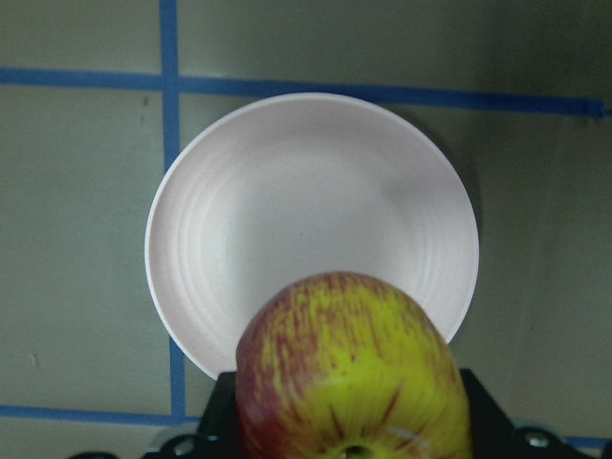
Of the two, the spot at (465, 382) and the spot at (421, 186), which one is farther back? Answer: The spot at (421, 186).
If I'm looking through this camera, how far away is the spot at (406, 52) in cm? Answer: Roughly 25.8cm.
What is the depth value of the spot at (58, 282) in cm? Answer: Roughly 29.9cm.
